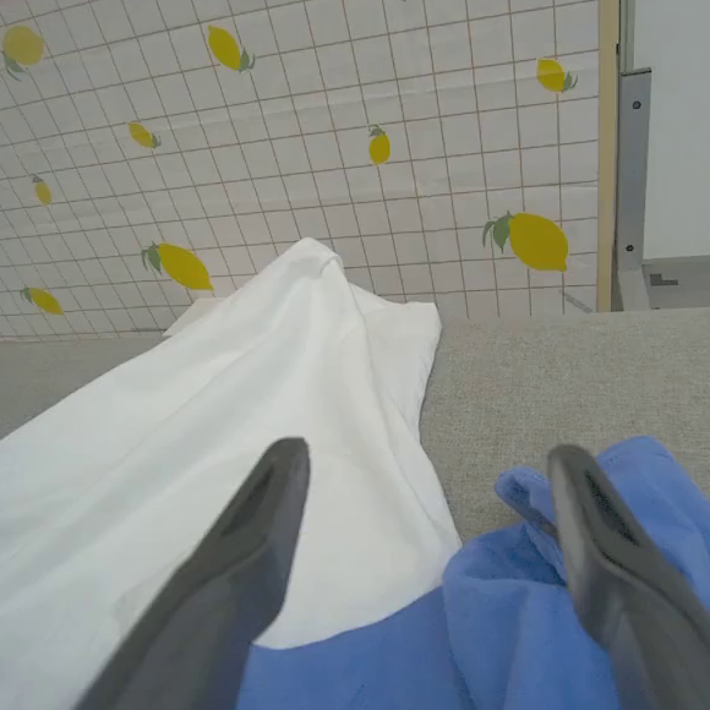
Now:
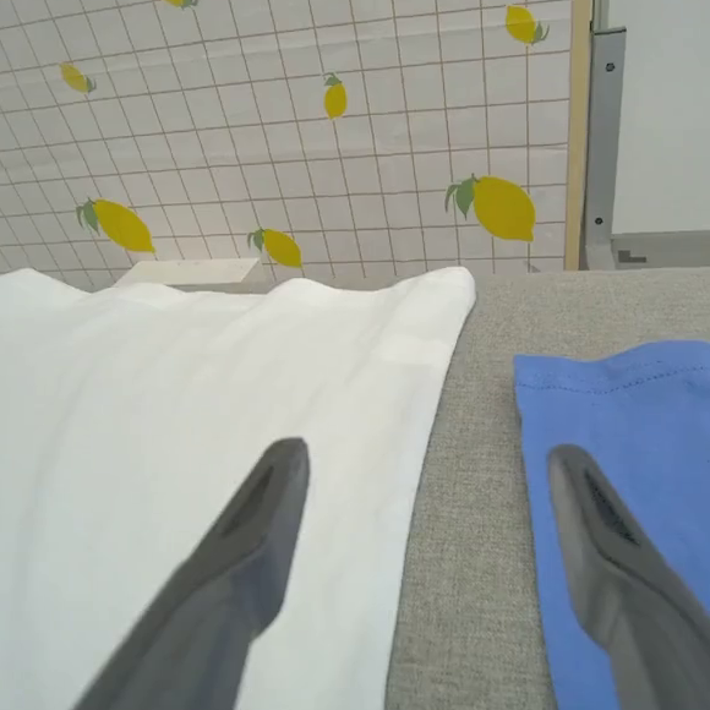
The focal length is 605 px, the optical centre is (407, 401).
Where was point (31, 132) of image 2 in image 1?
[101, 184]
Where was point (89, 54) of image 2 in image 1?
[155, 114]
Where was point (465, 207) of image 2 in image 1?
[502, 241]
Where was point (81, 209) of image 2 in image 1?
[145, 252]
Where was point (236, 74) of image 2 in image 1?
[288, 127]
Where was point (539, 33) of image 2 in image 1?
[568, 82]
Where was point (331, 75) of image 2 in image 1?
[375, 126]
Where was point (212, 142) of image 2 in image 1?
[266, 189]
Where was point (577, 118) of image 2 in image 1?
[606, 157]
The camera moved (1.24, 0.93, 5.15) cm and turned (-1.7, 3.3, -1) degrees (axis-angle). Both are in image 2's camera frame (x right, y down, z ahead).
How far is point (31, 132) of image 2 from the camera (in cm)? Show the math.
In image 1: (101, 184)
Lens distortion: too large to triangulate
Depth by eye ≈ 87.9 cm
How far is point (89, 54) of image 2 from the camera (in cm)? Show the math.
In image 1: (155, 114)
Lens distortion: too large to triangulate
Depth by eye ≈ 79.0 cm
